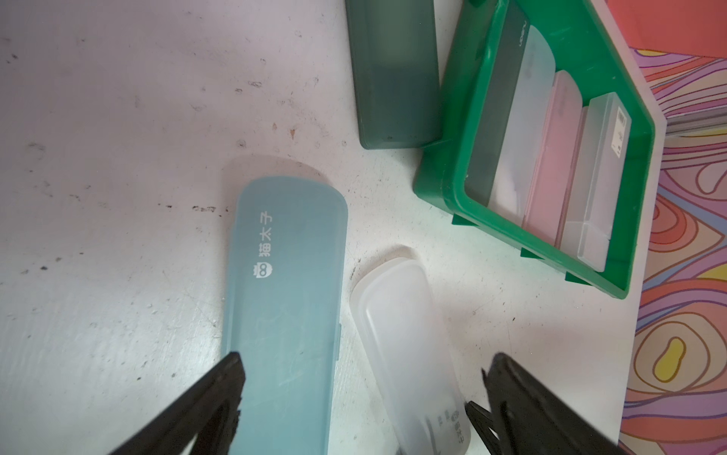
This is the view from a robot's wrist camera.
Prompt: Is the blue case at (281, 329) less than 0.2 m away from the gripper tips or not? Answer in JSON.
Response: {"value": true}

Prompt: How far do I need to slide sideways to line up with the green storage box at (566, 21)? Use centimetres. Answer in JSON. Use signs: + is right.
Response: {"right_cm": 21.4}

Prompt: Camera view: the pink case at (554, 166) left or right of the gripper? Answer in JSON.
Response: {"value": "right"}

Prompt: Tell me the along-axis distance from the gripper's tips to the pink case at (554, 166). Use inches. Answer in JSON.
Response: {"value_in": 9.6}

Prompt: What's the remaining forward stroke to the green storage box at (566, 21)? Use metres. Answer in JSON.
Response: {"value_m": 0.268}

